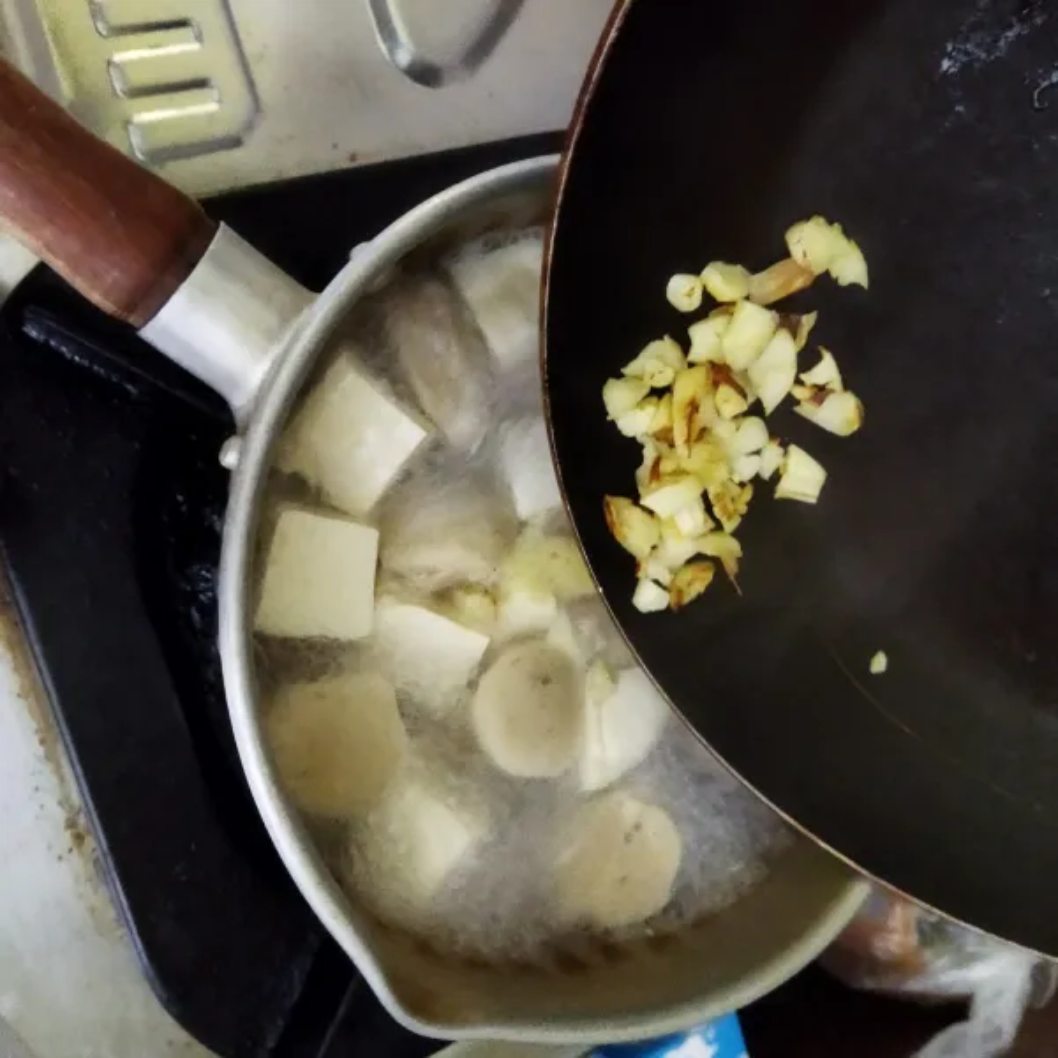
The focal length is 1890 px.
The spot at pixel [401, 852] has a depth from the camera of 45.2 cm.
The camera is separated from the tofu cube located at [351, 438] by 43.4 cm.
The camera is separated from the spot at pixel [316, 776] by 43.8 cm.
From the lens, the spot at pixel [7, 536] is about 41.9 cm away.
